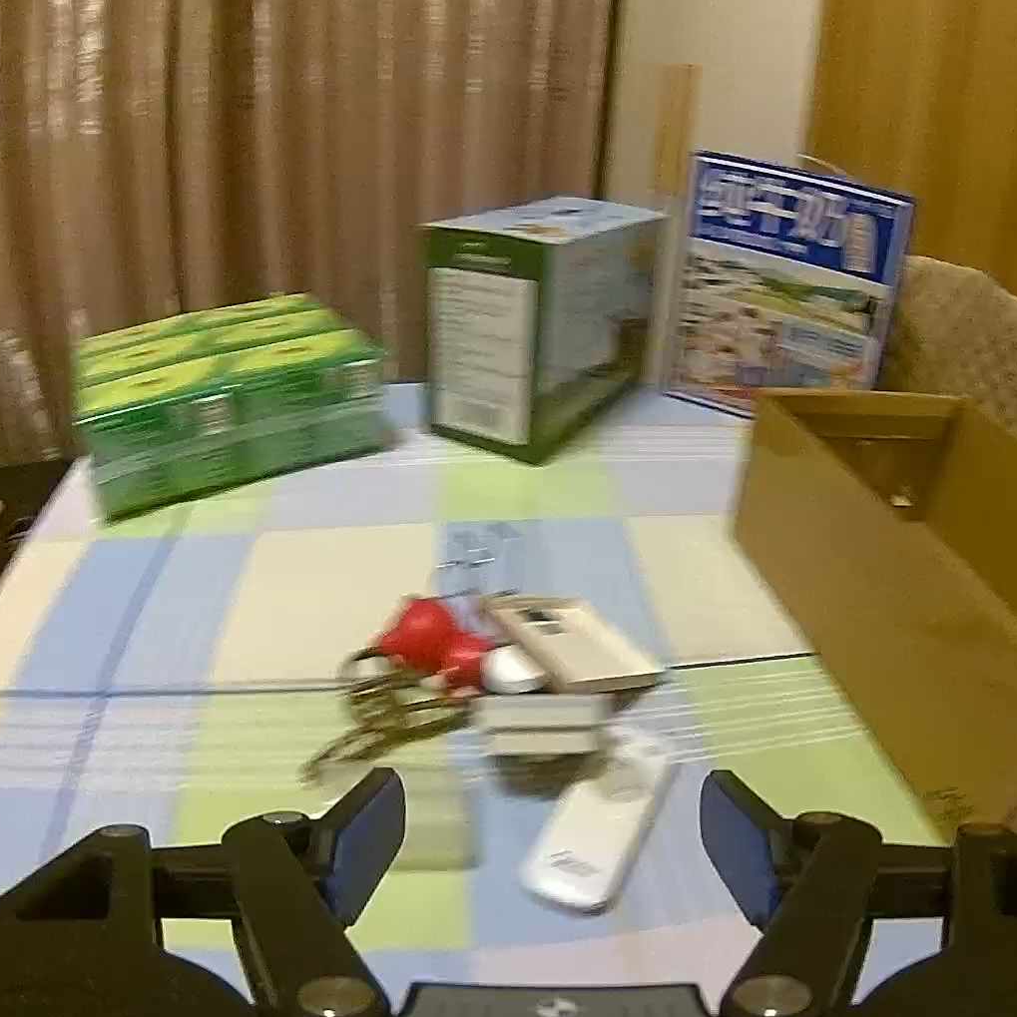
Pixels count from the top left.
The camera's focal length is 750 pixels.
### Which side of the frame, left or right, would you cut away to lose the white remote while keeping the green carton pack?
right

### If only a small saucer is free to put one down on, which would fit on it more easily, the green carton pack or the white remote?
the white remote

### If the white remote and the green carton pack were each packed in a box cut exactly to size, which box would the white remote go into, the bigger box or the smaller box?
the smaller box

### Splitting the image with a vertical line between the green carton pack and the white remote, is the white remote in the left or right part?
right

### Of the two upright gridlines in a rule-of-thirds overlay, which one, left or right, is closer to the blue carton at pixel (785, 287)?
right

